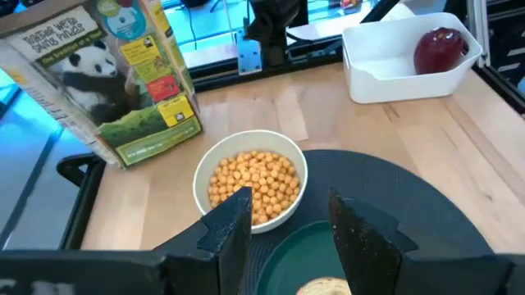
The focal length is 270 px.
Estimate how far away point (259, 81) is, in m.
0.577
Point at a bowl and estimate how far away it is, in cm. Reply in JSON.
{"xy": [252, 139], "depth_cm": 39.8}
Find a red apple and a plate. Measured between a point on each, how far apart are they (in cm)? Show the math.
Red apple: pixel (440, 45), depth ~ 42.9 cm
Plate: pixel (303, 260), depth ~ 32.4 cm
Gap in the image plane ~ 38.9 cm
Depth gap = 42.9 - 32.4 = 10.5 cm
Total distance = sqrt(gap in the image plane**2 + depth gap**2) = sqrt(38.9**2 + 10.5**2) = 40.3 cm
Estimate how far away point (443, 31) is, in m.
0.433
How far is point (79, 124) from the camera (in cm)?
40.2
